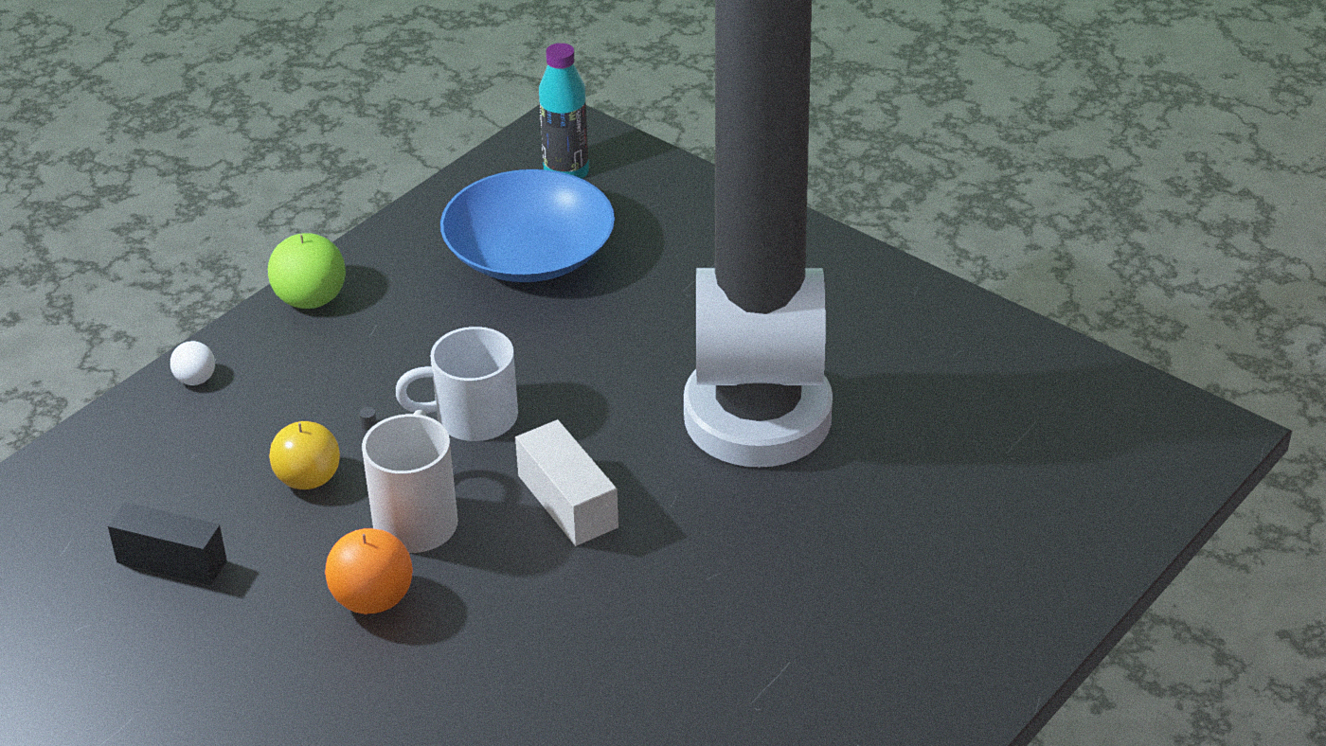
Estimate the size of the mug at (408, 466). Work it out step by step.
Real size ≈ 12.3 cm
Endpoints: (401, 415), (420, 551)
Apparent size = √((420 − 401)² + (551 − 415)²) = 137 px
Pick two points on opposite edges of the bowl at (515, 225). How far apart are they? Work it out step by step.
Real size ≈ 17.9 cm
Endpoints: (440, 225), (612, 225)
Apparent size = 612 − 440 = 172 px
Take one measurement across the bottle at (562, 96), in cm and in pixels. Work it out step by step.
Real size ≈ 14.7 cm
Endpoints: (560, 42), (565, 172)
Apparent size = √((565 − 560)² + (172 − 42)²) = 130 px
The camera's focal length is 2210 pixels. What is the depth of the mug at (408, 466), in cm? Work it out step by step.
Distance from the camera = focal length × real size / apparent size = 2210 × 12.3 / 137 = 198.4 cm
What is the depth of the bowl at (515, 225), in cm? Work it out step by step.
Distance from the camera = focal length × real size / apparent size = 2210 × 17.9 / 172 = 230.0 cm
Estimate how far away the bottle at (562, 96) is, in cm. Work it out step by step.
Distance from the camera = focal length × real size / apparent size = 2210 × 14.7 / 130 = 249.9 cm
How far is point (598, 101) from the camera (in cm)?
376.7
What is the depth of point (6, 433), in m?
3.154
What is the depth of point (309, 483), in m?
2.032
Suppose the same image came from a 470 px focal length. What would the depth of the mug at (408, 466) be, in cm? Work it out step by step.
Distance from the camera = focal length × real size / apparent size = 470 × 12.3 / 137 = 42.2 cm
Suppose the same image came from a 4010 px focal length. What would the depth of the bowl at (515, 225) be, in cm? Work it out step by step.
Distance from the camera = focal length × real size / apparent size = 4010 × 17.9 / 172 = 417.3 cm
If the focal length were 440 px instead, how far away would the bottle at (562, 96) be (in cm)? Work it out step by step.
Distance from the camera = focal length × real size / apparent size = 440 × 14.7 / 130 = 49.8 cm
